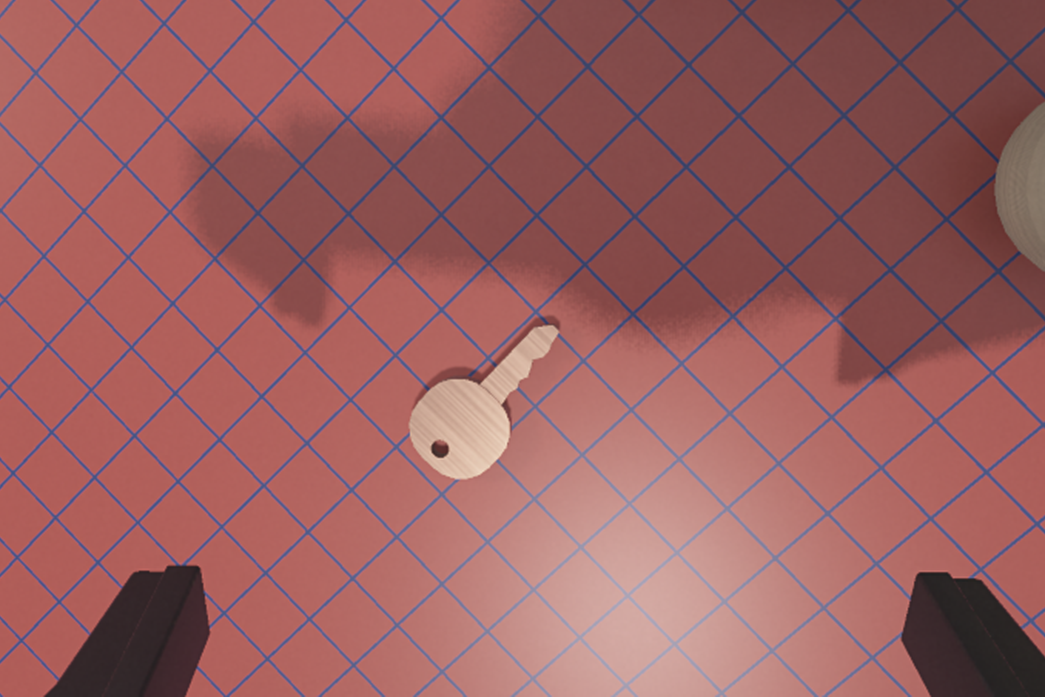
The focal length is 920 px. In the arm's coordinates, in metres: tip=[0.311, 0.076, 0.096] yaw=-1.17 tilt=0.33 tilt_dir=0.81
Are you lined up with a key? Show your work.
Key: at (475, 410)
Going straight down, the gripper lands at: (580, 472)
Gap right in the picture ≈ -0.022 m
Gap up in the picture ≈ 0.014 m
Picture right, in the arm's axes = (cos(yaw), sin(yaw)) = (cos(-1.17), sin(-1.17)) = (0.390, -0.921)
Picture up, in the arm's axes = (-sin(yaw), cos(yaw)) = (0.921, 0.390)
Move = gap right · picture right + gap up · picture up = -0.022 · (0.390, -0.921) + 0.014 · (0.921, 0.390) = (0.004, 0.026) m
New position = tip + move = (0.311, 0.076) + (0.004, 0.026) = (0.315, 0.102) m
Length of the move = √(0.004² + 0.026²) = 0.026 m
Lined up (within 0.02 m)? 0.026 ≥ 0.02, so no
